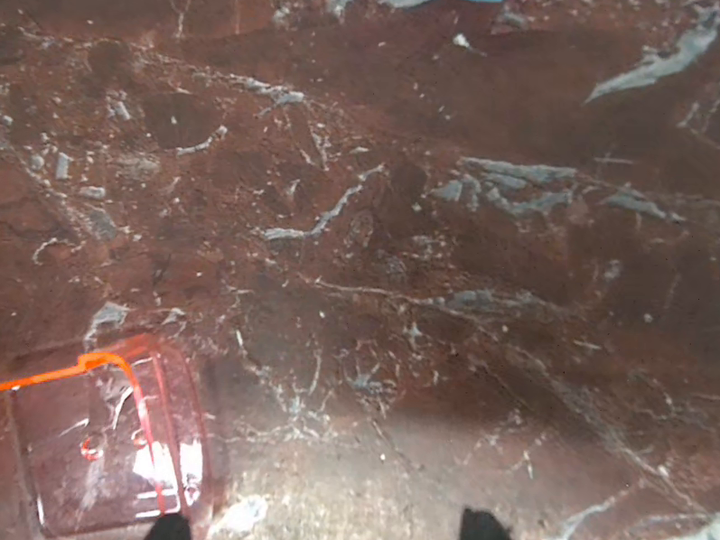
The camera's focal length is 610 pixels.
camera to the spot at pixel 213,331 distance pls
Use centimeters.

17.0 centimeters

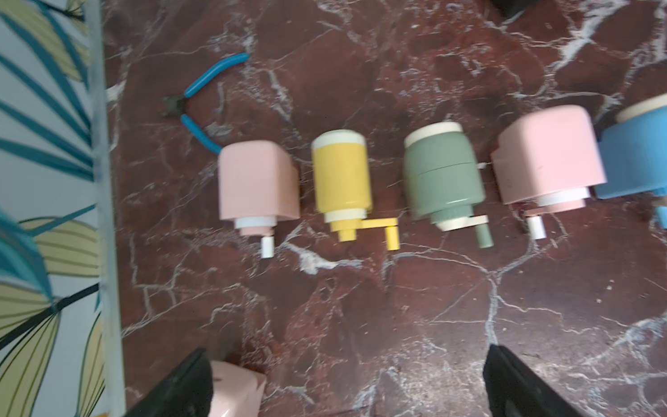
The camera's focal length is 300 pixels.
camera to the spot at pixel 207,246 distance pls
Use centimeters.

34.7 centimeters

